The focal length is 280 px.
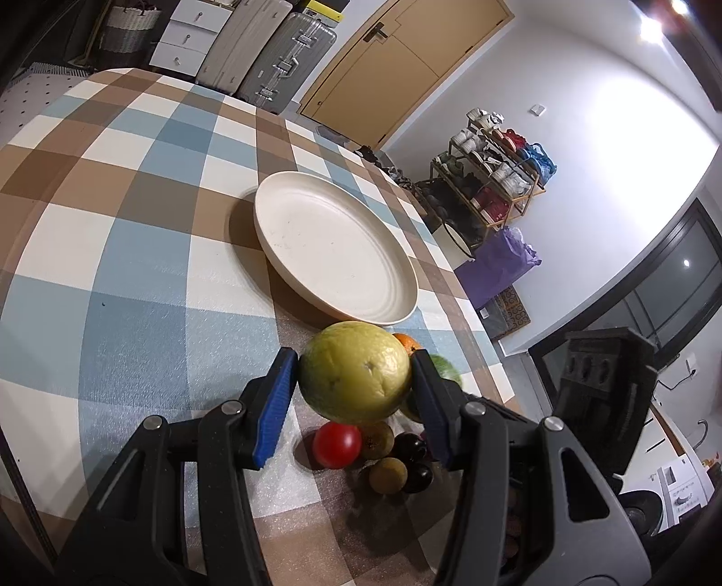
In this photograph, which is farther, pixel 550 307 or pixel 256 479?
pixel 550 307

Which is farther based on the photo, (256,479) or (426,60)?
(426,60)

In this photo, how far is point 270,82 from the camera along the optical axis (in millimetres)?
1397

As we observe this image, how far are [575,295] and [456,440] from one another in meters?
1.783

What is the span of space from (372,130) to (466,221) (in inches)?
63.28

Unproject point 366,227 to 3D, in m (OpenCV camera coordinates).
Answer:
(0.017, -0.075, 0.370)

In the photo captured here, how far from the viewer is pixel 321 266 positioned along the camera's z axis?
0.273 metres

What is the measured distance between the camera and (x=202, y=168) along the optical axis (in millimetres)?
244

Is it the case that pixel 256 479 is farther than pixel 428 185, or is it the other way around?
pixel 428 185

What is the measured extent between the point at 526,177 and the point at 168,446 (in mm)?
1898

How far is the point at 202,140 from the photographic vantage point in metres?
0.271

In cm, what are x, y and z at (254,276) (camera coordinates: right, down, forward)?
(-8.0, -0.5, 21.5)

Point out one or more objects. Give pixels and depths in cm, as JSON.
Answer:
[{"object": "desk", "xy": [136, 253], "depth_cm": 15.0}]

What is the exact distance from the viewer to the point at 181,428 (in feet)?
0.213

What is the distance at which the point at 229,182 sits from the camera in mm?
262

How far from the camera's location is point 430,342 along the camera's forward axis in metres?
0.327

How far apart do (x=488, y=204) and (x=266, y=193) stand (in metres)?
1.643

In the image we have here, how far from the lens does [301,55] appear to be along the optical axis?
1.304 meters
